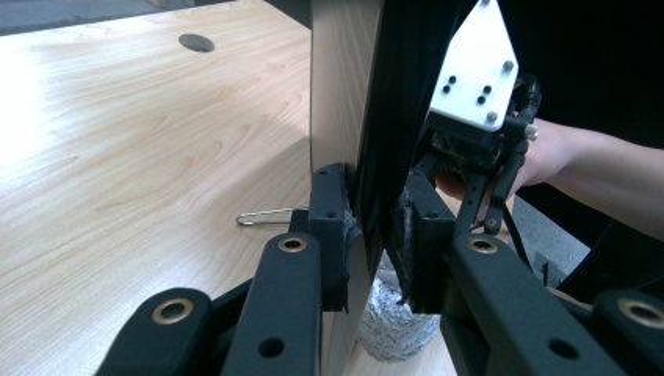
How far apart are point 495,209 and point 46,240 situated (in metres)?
0.317

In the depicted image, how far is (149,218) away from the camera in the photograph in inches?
11.31

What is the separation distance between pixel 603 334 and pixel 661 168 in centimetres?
34.1

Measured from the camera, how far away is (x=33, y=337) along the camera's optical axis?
20.9 centimetres

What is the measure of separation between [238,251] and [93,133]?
183 mm

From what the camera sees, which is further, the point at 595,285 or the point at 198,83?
the point at 595,285

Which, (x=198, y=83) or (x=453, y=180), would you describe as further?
(x=198, y=83)

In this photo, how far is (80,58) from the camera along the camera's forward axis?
38.3 centimetres

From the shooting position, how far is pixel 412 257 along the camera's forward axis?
0.277 feet

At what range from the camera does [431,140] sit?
249mm

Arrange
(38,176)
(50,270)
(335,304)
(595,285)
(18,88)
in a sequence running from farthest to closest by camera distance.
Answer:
(595,285), (18,88), (38,176), (50,270), (335,304)

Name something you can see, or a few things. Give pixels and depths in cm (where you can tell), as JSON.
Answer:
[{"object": "table", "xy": [118, 157], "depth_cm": 31.5}, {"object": "board", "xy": [345, 94]}, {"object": "grey cloth", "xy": [395, 325]}, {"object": "small wire clip", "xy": [262, 216]}]

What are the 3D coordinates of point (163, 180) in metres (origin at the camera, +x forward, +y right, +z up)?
(0.317, -0.157, 0.007)

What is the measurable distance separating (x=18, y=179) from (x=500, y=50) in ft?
1.183

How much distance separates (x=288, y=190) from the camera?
0.367m

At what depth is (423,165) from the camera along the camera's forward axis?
24.8 centimetres

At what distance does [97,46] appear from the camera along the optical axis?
408 millimetres

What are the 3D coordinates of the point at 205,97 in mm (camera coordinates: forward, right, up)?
(416, -155, 111)
